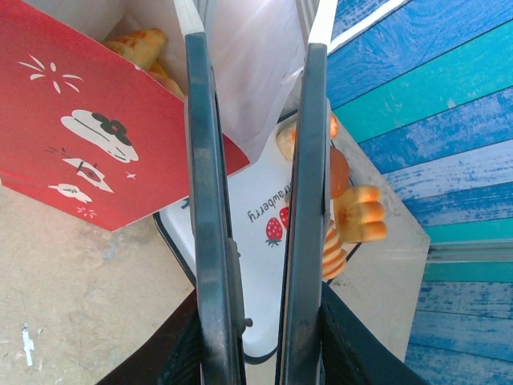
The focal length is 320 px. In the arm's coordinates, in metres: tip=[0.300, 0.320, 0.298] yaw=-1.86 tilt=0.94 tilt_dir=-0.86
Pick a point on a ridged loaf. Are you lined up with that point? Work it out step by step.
Ridged loaf: at (361, 216)
Where the gripper would land if it went straight down: (261, 297)
Gap right in the image ≈ 0.367 m
Gap up in the image ≈ 0.099 m
Image right, in the arm's axes = (cos(yaw), sin(yaw)) = (cos(-1.86), sin(-1.86)) = (-0.285, -0.958)
Image up, in the arm's axes = (-sin(yaw), cos(yaw)) = (0.958, -0.285)
Move = gap right * image right + gap up * image up = 0.367 * (-0.285, -0.958) + 0.099 * (0.958, -0.285) = (-0.010, -0.380) m
Target = tip + move = (0.300, 0.320) + (-0.010, -0.380) = (0.290, -0.060) m
Distance to move = sqrt((-0.010)^2 + (-0.380)^2) = 0.380 m
Lined up (within 0.02 m)? 0.380 >= 0.02, so no
